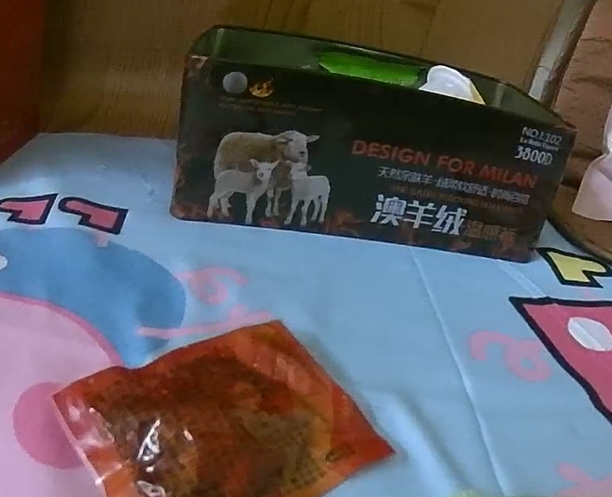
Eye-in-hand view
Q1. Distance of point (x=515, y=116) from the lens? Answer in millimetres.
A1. 280

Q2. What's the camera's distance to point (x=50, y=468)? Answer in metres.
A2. 0.158

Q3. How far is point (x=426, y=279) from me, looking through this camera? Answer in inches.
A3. 11.2

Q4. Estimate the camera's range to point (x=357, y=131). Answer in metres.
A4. 0.281

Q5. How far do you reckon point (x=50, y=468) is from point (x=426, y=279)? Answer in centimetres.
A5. 19.2

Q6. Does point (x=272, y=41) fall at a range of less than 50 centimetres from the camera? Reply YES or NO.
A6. YES

